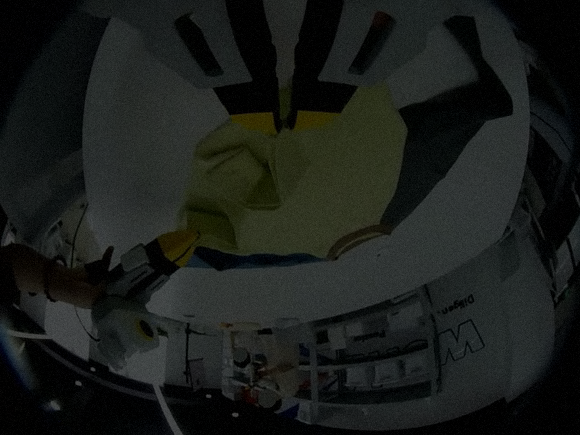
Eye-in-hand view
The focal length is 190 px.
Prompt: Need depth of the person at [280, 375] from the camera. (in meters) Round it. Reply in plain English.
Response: The distance between the lens and the person at [280, 375] is 1.25 m.

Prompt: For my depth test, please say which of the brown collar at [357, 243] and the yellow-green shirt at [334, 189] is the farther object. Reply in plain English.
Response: Checking the brown collar at [357, 243] against the yellow-green shirt at [334, 189], the farther from the camera turns out to be the brown collar.

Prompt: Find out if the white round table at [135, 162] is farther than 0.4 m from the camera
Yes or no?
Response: No.

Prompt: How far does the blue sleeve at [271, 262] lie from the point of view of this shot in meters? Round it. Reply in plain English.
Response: From the lens, the blue sleeve at [271, 262] is about 0.37 m away.

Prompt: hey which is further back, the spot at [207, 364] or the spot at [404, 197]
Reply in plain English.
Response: Of the spot at [207, 364] and the spot at [404, 197], the one with the larger depth is the spot at [207, 364].

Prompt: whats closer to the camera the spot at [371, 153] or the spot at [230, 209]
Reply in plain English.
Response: The spot at [371, 153] and the spot at [230, 209] differ in depth, and the closer of them is the spot at [371, 153].

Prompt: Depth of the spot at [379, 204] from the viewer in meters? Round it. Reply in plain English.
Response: From where the picture was taken, the spot at [379, 204] is about 0.26 m away.

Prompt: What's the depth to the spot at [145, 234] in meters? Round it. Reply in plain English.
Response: The camera is separated from the spot at [145, 234] by 0.31 m.

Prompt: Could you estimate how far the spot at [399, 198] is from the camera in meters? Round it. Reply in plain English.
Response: The image puts the spot at [399, 198] at a depth of 0.25 m.

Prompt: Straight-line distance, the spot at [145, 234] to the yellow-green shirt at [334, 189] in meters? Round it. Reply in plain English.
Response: The real-world distance between the spot at [145, 234] and the yellow-green shirt at [334, 189] is approximately 0.36 m.

